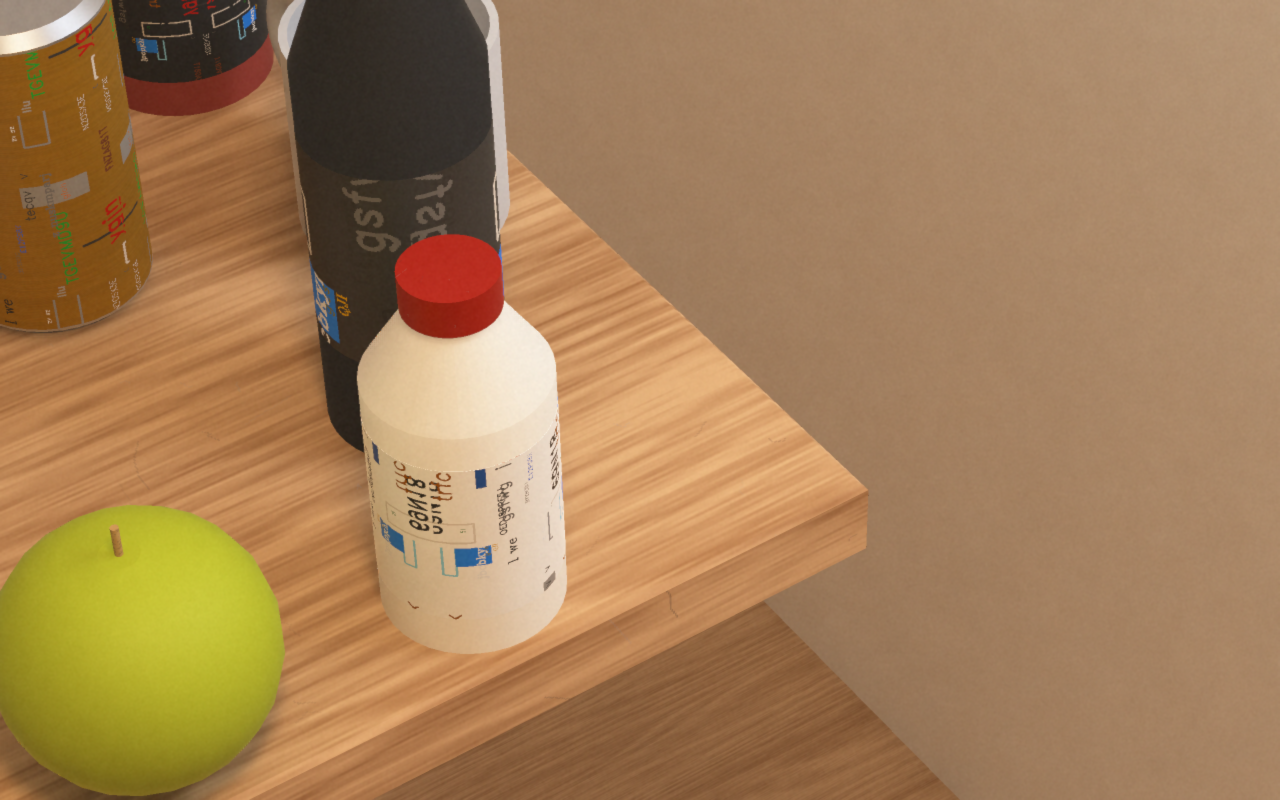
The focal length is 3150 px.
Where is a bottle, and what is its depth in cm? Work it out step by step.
Pixel: (463, 455)
Opposite edges: (365, 450), (559, 437)
Apparent span = sqrt((559 - 365)**2 + (450 - 437)**2) = 194 px
Physical span ~ 5.6 cm
Depth = focal length * physical span / apparent span = 3150 * 5.6 / 194 = 90.9 cm
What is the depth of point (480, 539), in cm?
91.6
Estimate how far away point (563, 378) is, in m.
1.04
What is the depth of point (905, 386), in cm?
159.7
